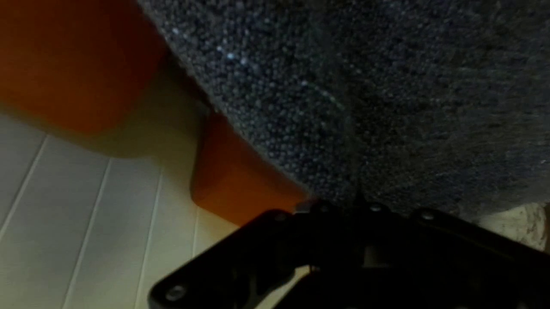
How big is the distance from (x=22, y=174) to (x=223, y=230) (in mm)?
307

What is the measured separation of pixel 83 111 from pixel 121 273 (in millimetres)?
199

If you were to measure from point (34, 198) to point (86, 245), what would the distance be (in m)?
0.074

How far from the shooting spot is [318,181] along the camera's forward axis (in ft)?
0.453

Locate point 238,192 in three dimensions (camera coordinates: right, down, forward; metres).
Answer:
(-0.060, 0.056, 0.485)

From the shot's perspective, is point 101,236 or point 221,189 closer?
point 101,236

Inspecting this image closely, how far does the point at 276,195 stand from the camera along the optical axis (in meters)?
0.481

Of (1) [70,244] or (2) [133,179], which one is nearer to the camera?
(1) [70,244]

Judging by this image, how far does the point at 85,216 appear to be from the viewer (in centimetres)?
37.4

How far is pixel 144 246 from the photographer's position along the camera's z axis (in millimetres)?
426

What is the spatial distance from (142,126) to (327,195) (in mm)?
433

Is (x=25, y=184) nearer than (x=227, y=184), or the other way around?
(x=25, y=184)

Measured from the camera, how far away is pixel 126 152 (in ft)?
1.491

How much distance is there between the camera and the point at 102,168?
1.357 feet

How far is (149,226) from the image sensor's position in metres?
0.444

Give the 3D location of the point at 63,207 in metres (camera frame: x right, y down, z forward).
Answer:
(-0.242, 0.058, 0.358)

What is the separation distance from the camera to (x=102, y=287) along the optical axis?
362 millimetres

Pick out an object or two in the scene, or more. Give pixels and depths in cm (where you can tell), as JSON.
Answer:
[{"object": "blanket", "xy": [343, 94]}, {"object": "panelled wall", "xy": [86, 214], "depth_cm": 37.6}]
